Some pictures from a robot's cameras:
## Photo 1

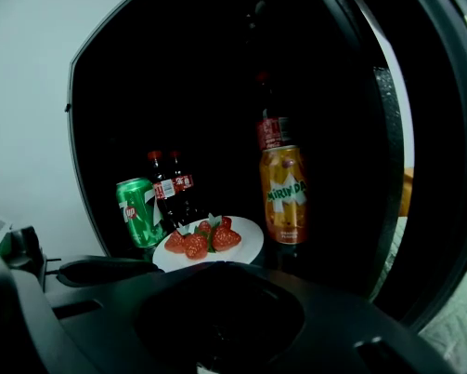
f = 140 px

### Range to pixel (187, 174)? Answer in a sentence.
The image puts pixel (187, 174) at a depth of 0.309 m.

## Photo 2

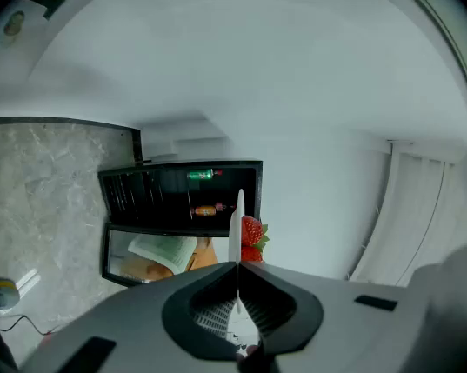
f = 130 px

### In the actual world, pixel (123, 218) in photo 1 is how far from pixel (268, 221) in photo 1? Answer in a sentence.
The vector from pixel (123, 218) in photo 1 to pixel (268, 221) in photo 1 has a length of 0.210 m.

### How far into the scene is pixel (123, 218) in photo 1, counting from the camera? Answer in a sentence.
Looking through the camera, pixel (123, 218) in photo 1 is about 0.177 m away.

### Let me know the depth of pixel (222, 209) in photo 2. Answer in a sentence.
Pixel (222, 209) in photo 2 lies at roughly 0.807 m from the camera.

